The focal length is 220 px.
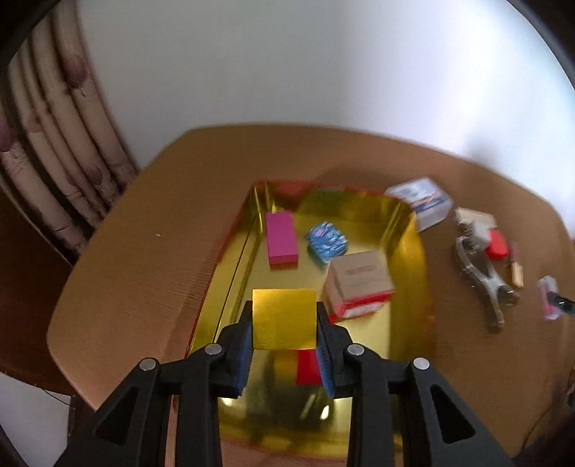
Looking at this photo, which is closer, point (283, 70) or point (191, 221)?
point (191, 221)

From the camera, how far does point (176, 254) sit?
0.232 meters

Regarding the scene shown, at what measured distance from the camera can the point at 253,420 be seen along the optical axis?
13.2 cm

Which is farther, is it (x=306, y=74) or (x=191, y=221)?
(x=306, y=74)

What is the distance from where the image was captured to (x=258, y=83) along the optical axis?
1.184 feet

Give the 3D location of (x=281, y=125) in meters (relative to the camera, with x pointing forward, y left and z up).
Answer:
(0.421, 0.008, 0.256)

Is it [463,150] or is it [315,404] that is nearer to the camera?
[315,404]

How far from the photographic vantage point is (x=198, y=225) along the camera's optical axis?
0.257 metres

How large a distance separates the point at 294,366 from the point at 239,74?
0.499m

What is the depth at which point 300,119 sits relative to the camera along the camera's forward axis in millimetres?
413

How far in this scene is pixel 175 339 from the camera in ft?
0.573

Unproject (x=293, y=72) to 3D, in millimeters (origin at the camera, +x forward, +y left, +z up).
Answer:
(330, -17, 335)

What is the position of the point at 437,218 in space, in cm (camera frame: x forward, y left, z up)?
(22.9, -19.4, 3.3)

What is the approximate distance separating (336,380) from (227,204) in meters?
0.251

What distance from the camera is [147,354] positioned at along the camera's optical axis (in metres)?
0.164

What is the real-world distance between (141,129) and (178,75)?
0.774 feet

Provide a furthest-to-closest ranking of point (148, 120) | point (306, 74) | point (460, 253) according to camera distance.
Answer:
point (148, 120) > point (306, 74) > point (460, 253)

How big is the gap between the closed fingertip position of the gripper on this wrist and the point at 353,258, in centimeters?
6.6

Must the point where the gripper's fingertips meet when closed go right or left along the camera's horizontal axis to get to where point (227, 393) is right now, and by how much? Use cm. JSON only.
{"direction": "left", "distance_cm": 2.0}

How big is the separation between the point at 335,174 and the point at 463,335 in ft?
0.875

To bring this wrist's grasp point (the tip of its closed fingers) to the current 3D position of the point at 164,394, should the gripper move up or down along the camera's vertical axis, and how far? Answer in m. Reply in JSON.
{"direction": "down", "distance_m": 0.020}

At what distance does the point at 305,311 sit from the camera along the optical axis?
9.9cm

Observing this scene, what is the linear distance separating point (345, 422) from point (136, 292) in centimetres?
24.4

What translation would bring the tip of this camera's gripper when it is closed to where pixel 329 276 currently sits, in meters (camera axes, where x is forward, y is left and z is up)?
(0.036, -0.035, 0.011)

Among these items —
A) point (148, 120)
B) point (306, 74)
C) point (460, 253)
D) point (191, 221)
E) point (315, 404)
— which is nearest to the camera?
point (315, 404)

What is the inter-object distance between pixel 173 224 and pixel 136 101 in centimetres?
48.9

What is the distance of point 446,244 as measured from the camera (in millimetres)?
218
